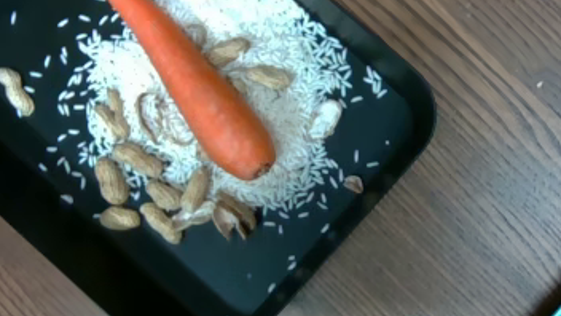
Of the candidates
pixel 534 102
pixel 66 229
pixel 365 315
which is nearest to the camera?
pixel 534 102

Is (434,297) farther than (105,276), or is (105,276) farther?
(105,276)

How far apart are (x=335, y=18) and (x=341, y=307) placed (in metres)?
0.152

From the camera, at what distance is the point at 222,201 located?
0.286 metres

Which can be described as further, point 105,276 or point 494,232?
point 105,276

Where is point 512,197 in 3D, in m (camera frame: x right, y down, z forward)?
(0.120, 0.020, 0.253)

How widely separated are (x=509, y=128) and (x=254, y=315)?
169mm

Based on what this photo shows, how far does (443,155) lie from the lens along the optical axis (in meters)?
0.262

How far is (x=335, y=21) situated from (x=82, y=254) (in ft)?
0.594

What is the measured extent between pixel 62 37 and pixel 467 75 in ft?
0.730

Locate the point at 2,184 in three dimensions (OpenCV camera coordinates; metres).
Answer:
(-0.145, 0.015, 0.296)

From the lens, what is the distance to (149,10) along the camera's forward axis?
280 millimetres

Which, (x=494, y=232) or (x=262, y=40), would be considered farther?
(x=262, y=40)

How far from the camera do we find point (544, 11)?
0.249 metres

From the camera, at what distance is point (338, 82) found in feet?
0.892

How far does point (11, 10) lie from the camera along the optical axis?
321 millimetres

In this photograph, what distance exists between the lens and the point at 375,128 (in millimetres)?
269

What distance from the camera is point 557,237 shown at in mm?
248

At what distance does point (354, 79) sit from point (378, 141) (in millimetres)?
35

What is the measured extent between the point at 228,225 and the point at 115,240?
0.068 m

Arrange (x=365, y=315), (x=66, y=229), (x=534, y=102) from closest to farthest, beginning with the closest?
(x=534, y=102) → (x=365, y=315) → (x=66, y=229)

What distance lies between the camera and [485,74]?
0.841 ft

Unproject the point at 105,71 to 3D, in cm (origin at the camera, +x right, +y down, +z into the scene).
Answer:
(-9.3, -4.7, 30.3)
